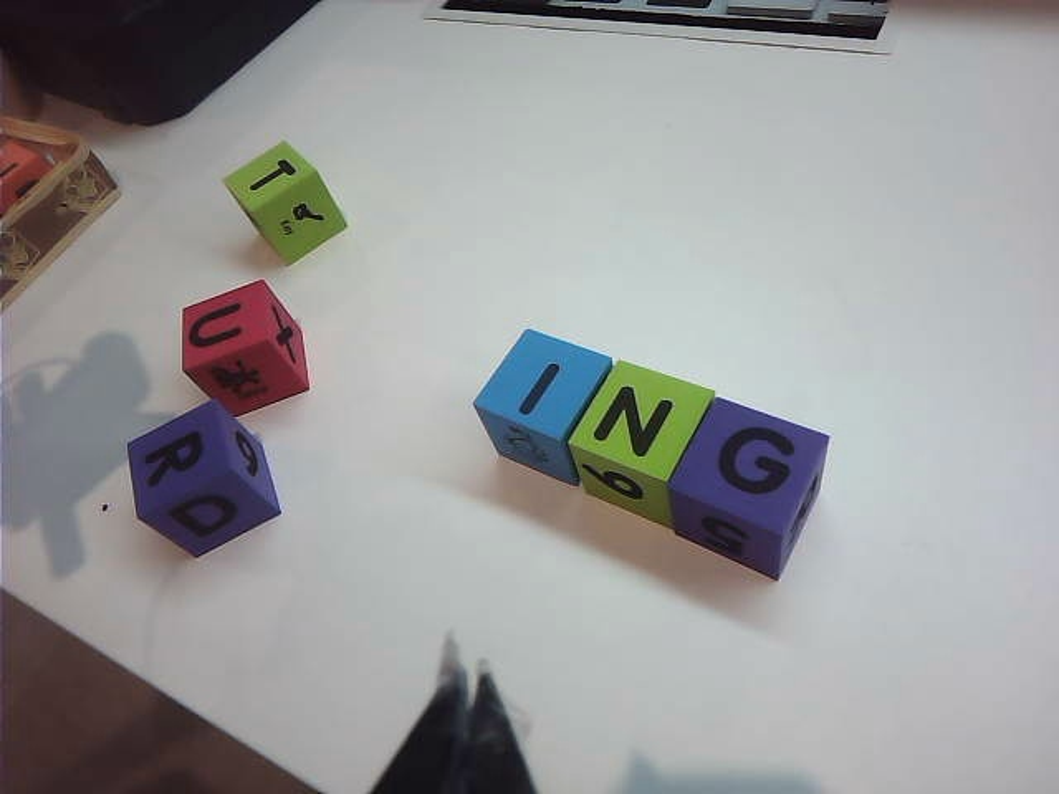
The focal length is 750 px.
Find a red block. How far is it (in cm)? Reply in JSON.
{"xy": [244, 348], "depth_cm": 41.9}
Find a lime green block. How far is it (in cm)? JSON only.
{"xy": [634, 430], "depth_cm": 33.4}
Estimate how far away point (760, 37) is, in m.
0.56
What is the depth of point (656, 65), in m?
0.57
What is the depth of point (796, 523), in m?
0.32
